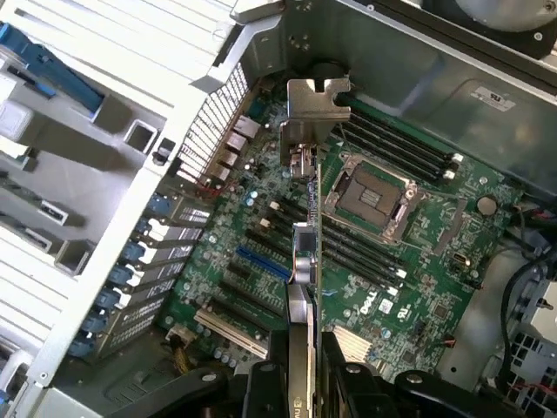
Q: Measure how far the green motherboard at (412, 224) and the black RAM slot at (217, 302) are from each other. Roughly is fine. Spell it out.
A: two hundred twenty-four millimetres
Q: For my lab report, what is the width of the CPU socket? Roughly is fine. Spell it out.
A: eighty-five millimetres
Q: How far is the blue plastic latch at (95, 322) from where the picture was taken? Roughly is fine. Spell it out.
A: two hundred fifty-three millimetres
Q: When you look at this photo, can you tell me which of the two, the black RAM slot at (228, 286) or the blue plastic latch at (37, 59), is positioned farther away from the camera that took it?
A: the black RAM slot
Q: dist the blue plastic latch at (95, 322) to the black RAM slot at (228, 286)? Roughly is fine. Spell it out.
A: one hundred thirty-nine millimetres
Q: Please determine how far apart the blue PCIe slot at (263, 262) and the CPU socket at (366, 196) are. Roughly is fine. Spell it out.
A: one hundred thirty-two millimetres
